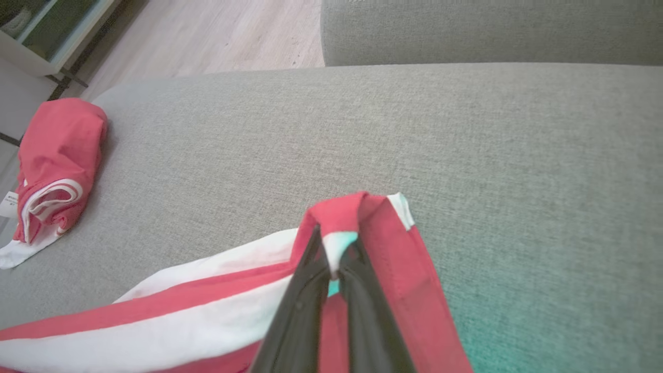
Where in the image do you see a grey woven sofa cushion, and how far from the camera (in inches)? If something is missing from the image, reply "NOT_FOUND".

x=466, y=156, 4.9 in

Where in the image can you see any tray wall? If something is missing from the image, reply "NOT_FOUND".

NOT_FOUND

How far is the surface at x=218, y=236 from where the picture was taken? Use a full sentence.

The surface at x=218, y=236 sits 6.3 in from the camera.

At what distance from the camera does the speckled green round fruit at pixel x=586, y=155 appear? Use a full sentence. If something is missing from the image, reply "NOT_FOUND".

NOT_FOUND

